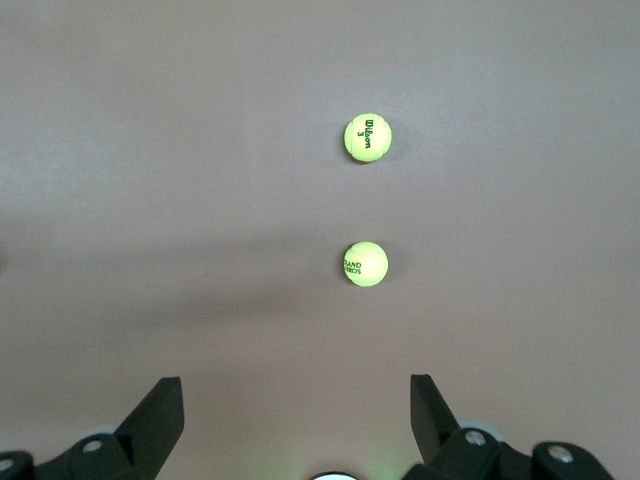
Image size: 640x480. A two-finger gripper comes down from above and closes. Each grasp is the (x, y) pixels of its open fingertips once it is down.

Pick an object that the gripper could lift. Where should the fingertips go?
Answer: [[350, 113], [383, 162]]

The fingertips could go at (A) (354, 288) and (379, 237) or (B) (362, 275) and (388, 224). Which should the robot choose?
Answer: A

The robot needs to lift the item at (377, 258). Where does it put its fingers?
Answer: [[339, 273], [391, 251]]

